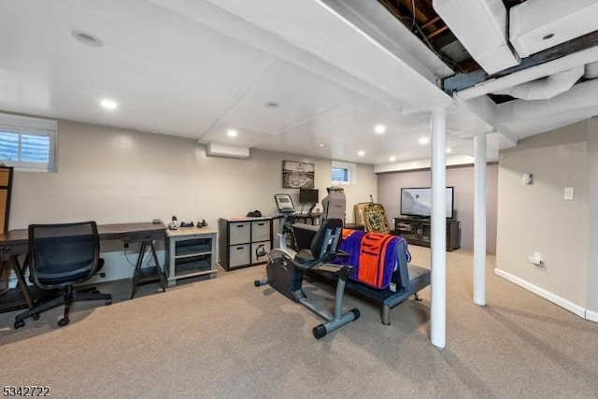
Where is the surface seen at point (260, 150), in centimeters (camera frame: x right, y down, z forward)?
(-83, -104, 496)

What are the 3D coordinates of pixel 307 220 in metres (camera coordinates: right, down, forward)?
(0.20, 0.48, 5.14)

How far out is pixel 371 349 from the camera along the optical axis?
6.39 ft

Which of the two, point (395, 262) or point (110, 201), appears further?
point (110, 201)

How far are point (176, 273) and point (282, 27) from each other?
11.6 feet

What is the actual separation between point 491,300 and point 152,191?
5.08 m

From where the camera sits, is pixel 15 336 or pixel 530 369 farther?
pixel 15 336

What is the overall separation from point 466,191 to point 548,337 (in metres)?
4.22

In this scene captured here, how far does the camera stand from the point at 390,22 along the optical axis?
1.31m

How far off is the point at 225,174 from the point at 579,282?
517 cm

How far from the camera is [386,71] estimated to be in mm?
1484

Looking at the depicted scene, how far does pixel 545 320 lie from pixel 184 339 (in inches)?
141

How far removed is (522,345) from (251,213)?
13.2 feet

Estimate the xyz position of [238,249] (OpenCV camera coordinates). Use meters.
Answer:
(-1.07, 0.88, 4.11)

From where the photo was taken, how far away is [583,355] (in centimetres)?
186

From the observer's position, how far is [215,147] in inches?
163

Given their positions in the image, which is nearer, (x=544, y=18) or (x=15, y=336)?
(x=544, y=18)

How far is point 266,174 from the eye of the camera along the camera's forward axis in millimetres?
5062

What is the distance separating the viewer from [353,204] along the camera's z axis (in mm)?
6926

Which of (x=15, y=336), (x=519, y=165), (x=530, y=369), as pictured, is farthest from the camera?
(x=519, y=165)

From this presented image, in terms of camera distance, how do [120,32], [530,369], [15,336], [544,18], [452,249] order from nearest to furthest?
[544,18], [120,32], [530,369], [15,336], [452,249]

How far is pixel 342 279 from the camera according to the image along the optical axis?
2.28 m

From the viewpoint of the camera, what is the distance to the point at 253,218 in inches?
174
